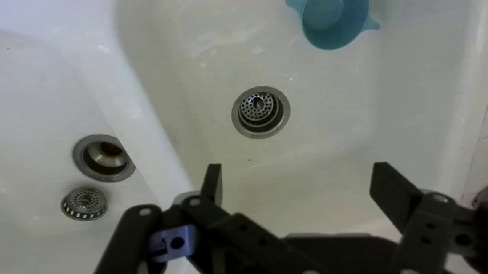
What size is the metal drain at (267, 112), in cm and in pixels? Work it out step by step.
True span: about 11.4 cm
Opposite edges: (231, 112), (289, 112)
Span in pixels = 289 - 231 = 58 px
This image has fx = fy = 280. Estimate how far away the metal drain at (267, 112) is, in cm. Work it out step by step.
Distance = focal length * true span / span in pixels = 280 * 11.4 / 58 = 55.0 cm
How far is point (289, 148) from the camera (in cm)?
59.1
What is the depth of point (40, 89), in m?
0.46
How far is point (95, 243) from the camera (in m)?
0.64
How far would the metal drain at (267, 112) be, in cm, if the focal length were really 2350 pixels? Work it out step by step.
Distance = focal length * true span / span in pixels = 2350 * 11.4 / 58 = 461.9 cm
